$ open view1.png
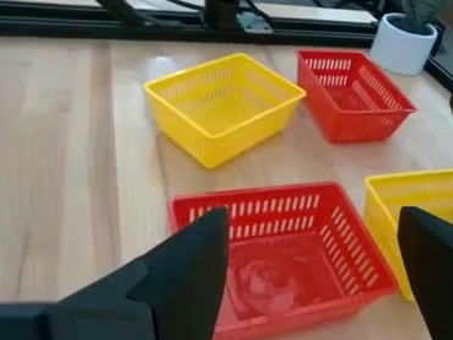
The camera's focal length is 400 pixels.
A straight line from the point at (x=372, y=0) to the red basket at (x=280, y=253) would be 128 inches long.
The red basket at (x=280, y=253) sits 14 inches from the camera.
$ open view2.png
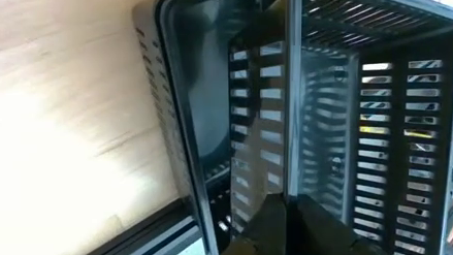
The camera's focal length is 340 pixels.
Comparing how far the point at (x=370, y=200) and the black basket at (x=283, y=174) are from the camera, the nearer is the black basket at (x=283, y=174).
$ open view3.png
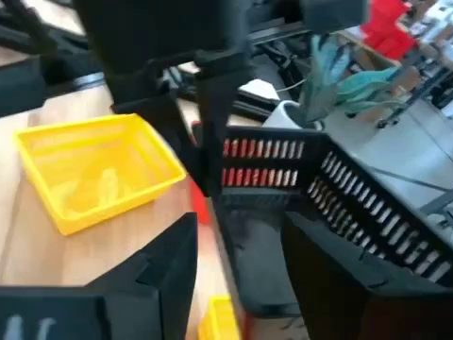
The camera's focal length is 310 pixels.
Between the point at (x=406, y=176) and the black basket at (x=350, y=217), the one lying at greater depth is the point at (x=406, y=176).
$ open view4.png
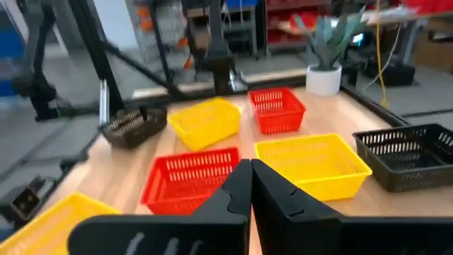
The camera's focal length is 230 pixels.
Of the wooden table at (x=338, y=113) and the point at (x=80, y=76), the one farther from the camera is the point at (x=80, y=76).
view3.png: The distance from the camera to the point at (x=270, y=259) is 8 inches.
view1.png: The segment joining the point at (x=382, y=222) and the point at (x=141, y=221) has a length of 8 inches.
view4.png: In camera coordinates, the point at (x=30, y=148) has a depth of 93 inches.
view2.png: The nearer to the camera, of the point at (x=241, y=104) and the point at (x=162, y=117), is the point at (x=241, y=104).
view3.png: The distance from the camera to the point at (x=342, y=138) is 113 inches.
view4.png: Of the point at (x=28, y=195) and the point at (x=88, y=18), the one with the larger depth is the point at (x=88, y=18).
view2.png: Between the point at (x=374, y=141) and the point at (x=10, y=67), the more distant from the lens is the point at (x=374, y=141).
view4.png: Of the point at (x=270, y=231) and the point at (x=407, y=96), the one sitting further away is the point at (x=407, y=96).
